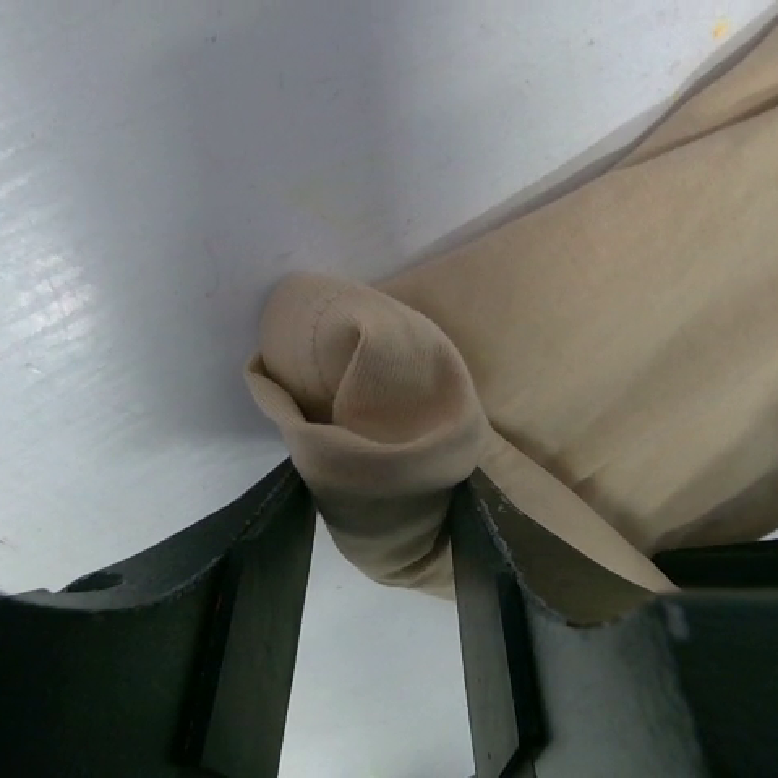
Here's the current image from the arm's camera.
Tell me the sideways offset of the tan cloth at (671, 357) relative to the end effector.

0.075 m right or so.

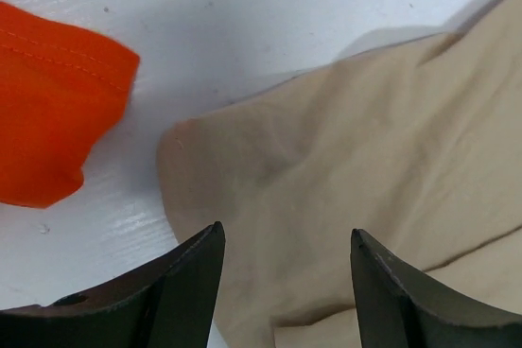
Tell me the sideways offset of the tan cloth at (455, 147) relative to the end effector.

0.108 m right or so.

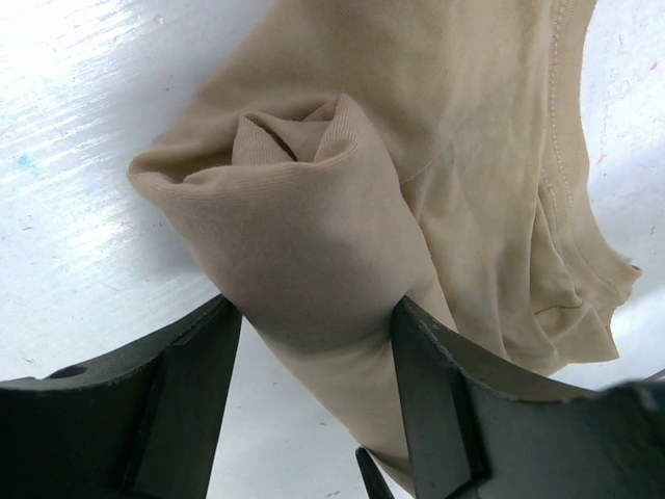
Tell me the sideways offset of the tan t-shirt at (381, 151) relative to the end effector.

0.021 m right or so.

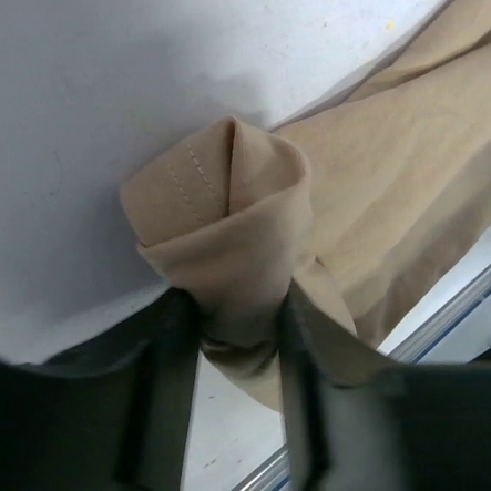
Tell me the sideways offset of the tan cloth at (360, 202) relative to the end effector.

0.047 m right or so.

